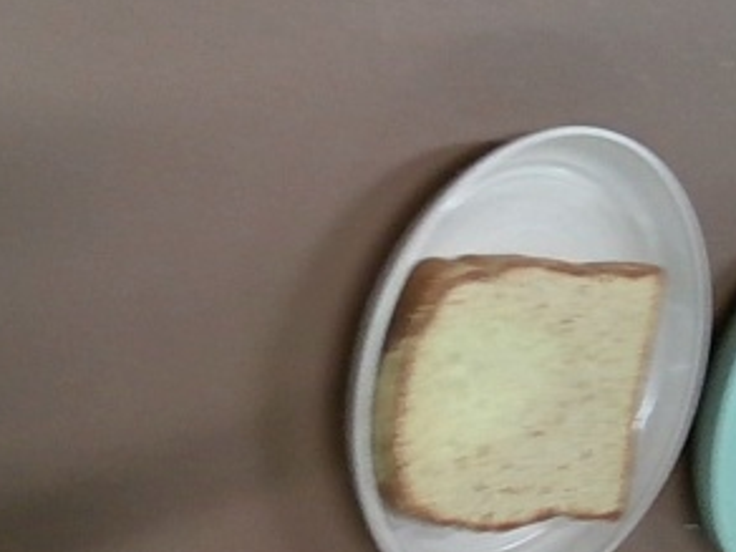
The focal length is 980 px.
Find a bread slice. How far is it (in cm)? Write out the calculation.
Position in the image: (517, 354)
Edges: (507, 528), (524, 259)
Span in pixels = √((524 − 507)² + (528 − 259)²) = 270 px
Real span ≈ 10.8 cm
Distance from the camera = focal length × real span ÷ span in pixels = 980 × 10.8 ÷ 270 = 39.2 cm
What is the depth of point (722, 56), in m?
0.450
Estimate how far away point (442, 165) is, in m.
0.363
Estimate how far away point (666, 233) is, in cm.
42.5
